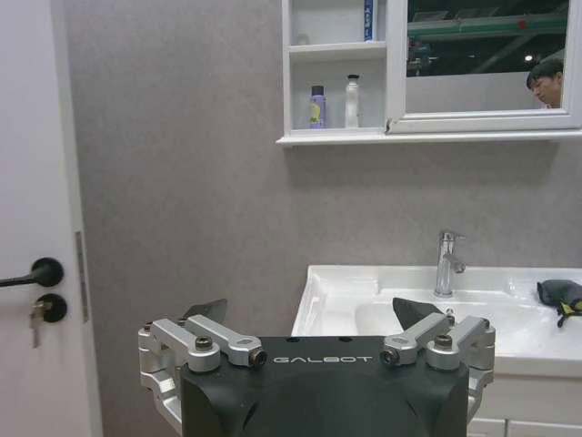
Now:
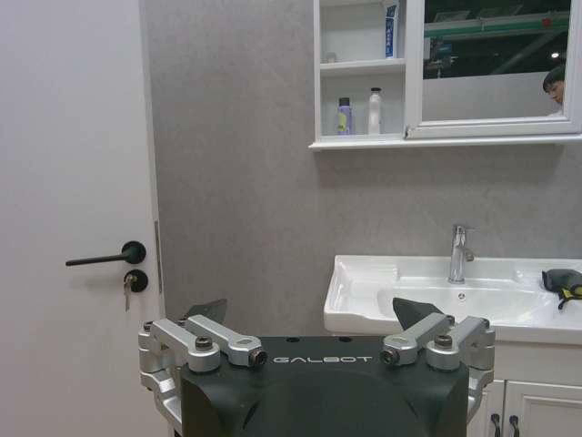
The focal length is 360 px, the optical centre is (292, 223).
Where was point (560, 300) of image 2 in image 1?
[559, 317]
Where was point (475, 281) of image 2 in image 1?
[464, 294]
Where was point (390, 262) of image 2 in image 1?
[370, 273]
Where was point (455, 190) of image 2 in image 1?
[441, 192]
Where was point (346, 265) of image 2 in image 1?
[320, 276]
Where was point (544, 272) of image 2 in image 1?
[539, 283]
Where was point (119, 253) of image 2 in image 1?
[28, 274]
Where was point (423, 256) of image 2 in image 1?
[406, 266]
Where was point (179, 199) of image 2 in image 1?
[130, 202]
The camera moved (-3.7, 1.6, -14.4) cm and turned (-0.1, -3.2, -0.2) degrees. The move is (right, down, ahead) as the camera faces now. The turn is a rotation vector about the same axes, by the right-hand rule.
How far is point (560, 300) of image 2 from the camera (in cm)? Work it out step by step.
In image 1: (559, 317)
Lens distortion: small
Corrected for the turn = (559, 317) rotated by (0.1, 3.2, 0.2) degrees = (591, 322)
Shift in x = 591 - 560 = 31 px
Pixels from centre = 591 - 292 = 299 px
Depth = (focal length * move right - pixels from centre * move ahead) / shift = (360 * (-3.7) - 299 * (-14.4)) / 31 = (-1332 - (-4305.6)) / 31 = 2973.6 / 31 = 95.9 cm
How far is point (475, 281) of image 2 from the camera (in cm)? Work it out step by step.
In image 1: (464, 294)
Lens distortion: small
Corrected for the turn = (464, 294) rotated by (0.1, 3.2, 0.2) degrees = (489, 296)
Shift in y = 296 - 281 = 15 px
Pixels from centre = 296 - 223 = 73 px
Depth = (focal length * move down - pixels from centre * move ahead) / shift = (360 * 1.6 - 73 * (-14.4)) / 15 = (576 - (-1051.2)) / 15 = 1627.2 / 15 = 108.5 cm
